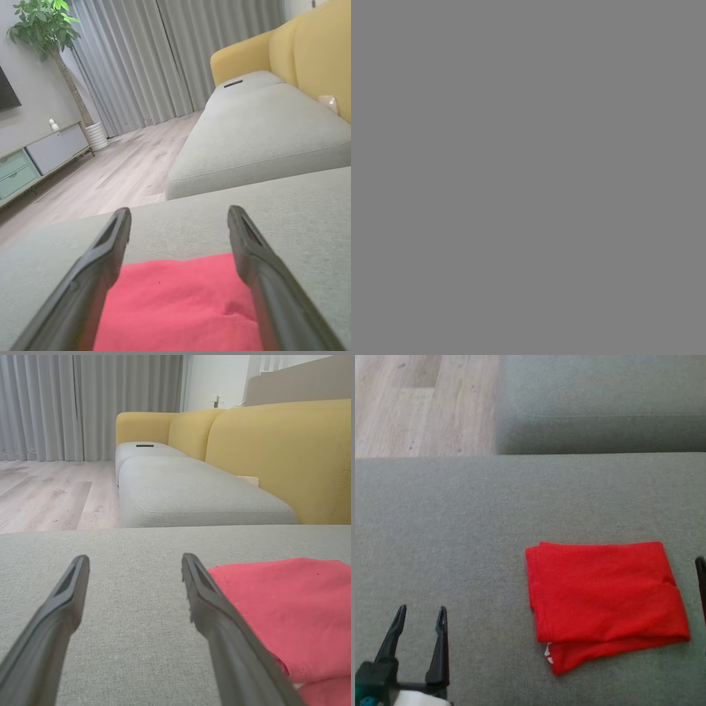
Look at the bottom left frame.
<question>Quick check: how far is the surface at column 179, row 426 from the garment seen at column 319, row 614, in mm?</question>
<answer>They're about 2447 mm apart.</answer>
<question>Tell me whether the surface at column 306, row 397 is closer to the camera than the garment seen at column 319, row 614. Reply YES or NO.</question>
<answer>NO</answer>
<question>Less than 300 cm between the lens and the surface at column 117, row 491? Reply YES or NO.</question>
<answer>YES</answer>
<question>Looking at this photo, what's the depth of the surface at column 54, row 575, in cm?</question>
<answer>Estimated at 31.7 cm.</answer>
